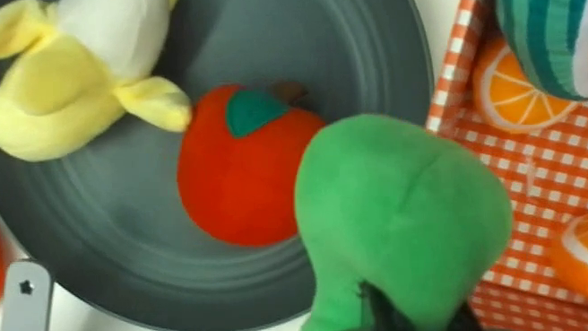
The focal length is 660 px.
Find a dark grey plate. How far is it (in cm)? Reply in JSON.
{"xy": [296, 11], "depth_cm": 35.7}
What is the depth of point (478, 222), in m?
0.152
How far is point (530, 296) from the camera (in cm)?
38.4
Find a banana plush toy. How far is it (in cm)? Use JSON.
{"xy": [85, 40], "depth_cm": 31.2}
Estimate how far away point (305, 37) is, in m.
0.361
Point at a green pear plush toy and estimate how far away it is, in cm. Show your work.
Pixel: (403, 211)
Endpoints: (298, 221), (488, 267)
Size in the image = √((488 − 298)² + (267 − 221)²) = 195 px
Actual size ≈ 4.8 cm
Depth = focal length × actual size / size in the image = 660 × 4.8 / 195 = 16.2 cm
